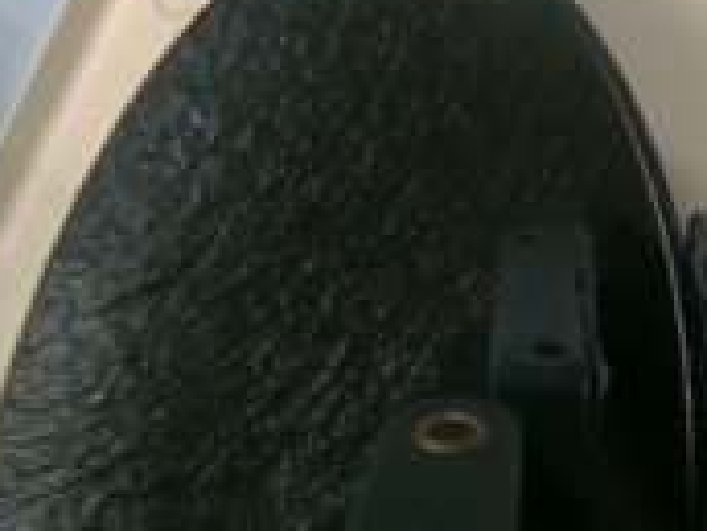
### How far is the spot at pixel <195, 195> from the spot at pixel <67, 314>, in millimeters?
They're about 47 mm apart.

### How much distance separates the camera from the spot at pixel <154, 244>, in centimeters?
Maybe 21 cm.

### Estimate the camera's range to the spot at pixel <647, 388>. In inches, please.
Around 3 in.

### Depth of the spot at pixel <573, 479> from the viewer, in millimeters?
Looks like 71 mm.

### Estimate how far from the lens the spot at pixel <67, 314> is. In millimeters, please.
That's 229 mm.

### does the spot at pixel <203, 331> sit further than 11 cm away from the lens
Yes

